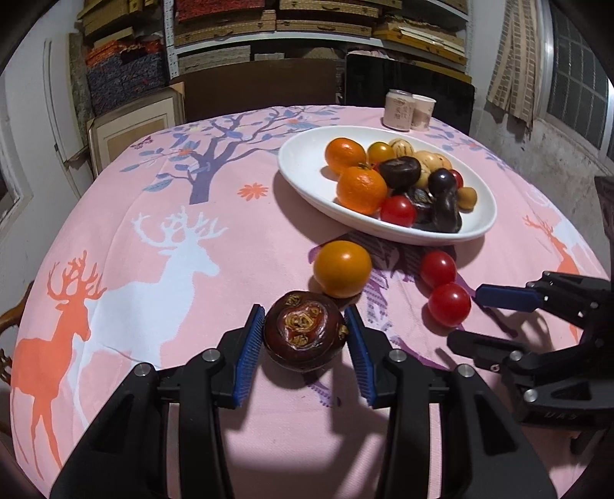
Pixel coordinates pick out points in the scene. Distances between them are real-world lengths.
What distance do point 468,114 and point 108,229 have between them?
6.463 feet

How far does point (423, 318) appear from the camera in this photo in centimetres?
14.8

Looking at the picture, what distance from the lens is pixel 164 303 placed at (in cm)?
14.7

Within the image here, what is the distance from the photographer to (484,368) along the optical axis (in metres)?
0.097

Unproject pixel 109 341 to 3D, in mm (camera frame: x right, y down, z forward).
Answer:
(-144, 65, 121)

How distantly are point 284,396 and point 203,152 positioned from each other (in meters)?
0.356

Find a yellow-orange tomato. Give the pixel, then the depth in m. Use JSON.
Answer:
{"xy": [342, 269], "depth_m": 0.141}

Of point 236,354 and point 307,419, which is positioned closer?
point 236,354

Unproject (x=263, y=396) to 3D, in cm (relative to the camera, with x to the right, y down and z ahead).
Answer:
(-2.2, 7.9, 11.2)

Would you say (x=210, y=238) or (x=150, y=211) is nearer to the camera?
(x=210, y=238)

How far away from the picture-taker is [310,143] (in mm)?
290

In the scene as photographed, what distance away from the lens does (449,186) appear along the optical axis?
18.5 centimetres

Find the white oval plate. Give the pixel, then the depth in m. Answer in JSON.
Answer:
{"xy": [303, 169], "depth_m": 0.257}

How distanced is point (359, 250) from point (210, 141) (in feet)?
1.152

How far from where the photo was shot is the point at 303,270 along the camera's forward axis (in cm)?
17.6

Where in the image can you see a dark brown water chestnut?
[304, 336]

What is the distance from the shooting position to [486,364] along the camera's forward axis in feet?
0.306

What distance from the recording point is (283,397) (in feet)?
0.369

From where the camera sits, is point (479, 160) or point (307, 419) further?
point (479, 160)

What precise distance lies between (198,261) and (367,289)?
0.134m
